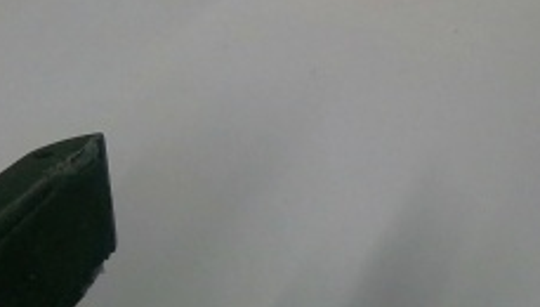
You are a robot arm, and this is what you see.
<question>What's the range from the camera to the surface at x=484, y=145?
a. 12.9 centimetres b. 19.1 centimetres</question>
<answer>b. 19.1 centimetres</answer>
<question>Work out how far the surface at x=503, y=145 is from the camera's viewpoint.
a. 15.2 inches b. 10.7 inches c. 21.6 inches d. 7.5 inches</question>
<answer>d. 7.5 inches</answer>
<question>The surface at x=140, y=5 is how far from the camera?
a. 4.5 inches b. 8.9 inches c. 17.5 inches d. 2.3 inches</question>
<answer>b. 8.9 inches</answer>
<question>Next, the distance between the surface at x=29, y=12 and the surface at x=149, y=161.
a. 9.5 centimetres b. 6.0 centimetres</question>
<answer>a. 9.5 centimetres</answer>
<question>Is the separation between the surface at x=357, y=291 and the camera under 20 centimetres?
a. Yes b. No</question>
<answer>a. Yes</answer>
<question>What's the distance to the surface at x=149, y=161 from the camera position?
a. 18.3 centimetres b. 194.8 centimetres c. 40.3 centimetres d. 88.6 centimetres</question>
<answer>a. 18.3 centimetres</answer>
